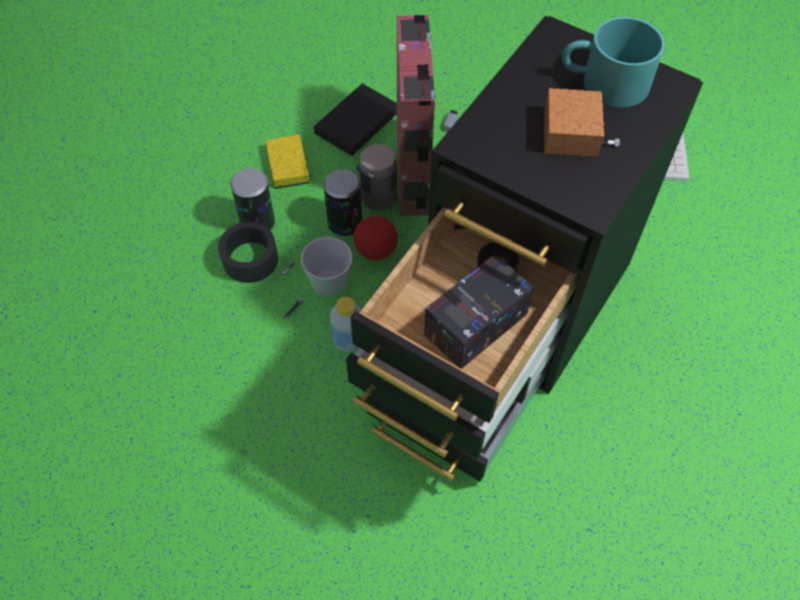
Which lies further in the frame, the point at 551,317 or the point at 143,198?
the point at 143,198

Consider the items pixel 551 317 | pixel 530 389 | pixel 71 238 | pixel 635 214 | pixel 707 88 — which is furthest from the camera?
pixel 707 88

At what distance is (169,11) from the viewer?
1949 mm

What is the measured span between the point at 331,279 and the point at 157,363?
32.9 cm

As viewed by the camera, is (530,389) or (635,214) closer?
(635,214)

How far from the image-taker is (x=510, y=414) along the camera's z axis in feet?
4.442

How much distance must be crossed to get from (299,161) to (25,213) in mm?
528

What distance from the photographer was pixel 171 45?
1.891 meters

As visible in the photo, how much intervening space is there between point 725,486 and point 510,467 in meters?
0.338

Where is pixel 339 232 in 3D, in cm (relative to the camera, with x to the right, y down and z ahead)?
(-11.2, -12.5, 160.9)

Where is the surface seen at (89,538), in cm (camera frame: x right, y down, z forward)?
(-47.3, 36.3, 132.2)

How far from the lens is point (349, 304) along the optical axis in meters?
1.413

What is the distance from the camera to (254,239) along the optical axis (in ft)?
5.262

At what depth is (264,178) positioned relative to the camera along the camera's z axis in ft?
5.046

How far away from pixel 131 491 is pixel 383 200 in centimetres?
67.6

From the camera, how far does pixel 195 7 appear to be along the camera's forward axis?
1.956 meters

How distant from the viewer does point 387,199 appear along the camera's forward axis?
1625mm
